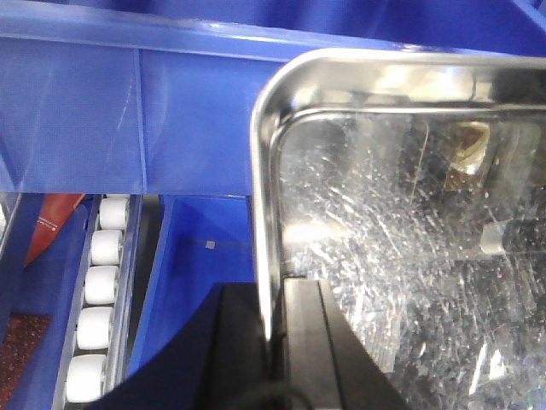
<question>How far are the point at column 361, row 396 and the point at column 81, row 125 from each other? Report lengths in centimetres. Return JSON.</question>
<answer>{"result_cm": 28.2}</answer>
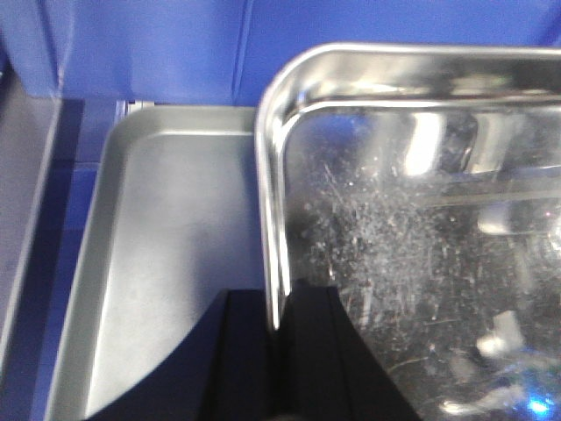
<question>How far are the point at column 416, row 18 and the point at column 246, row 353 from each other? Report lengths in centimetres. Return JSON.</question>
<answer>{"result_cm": 23.9}</answer>
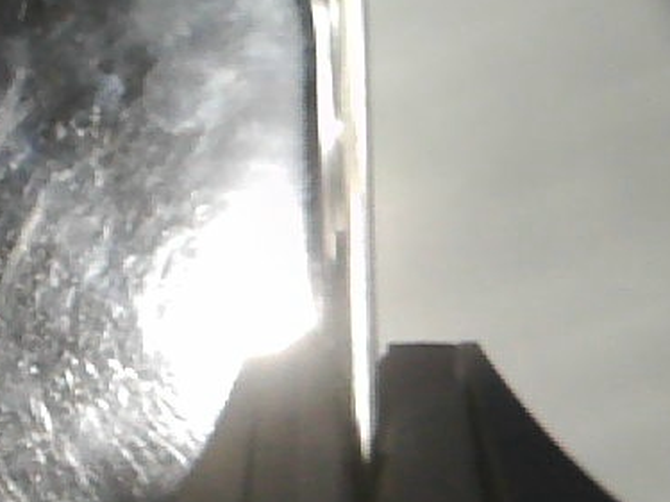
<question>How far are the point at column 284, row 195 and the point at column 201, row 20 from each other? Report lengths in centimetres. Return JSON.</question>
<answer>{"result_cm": 3.6}</answer>
